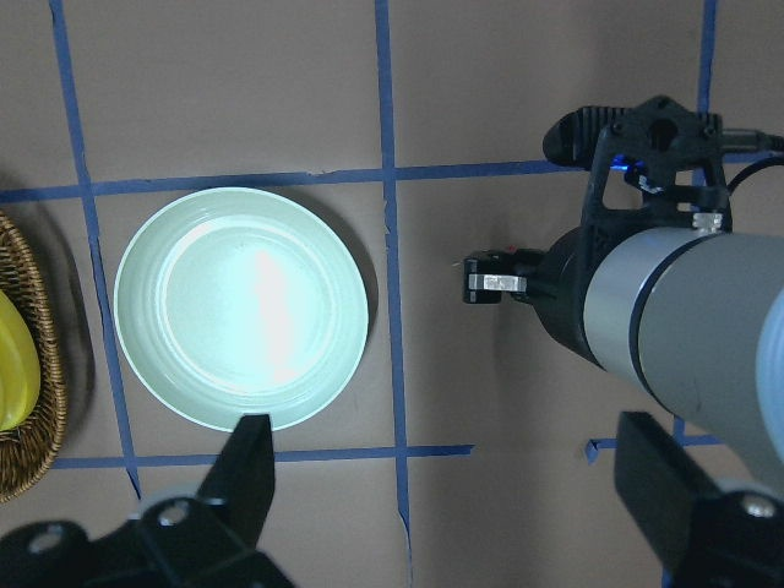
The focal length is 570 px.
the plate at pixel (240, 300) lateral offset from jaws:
14.7 cm to the left
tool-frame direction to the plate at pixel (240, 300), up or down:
down
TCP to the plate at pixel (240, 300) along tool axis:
29.7 cm
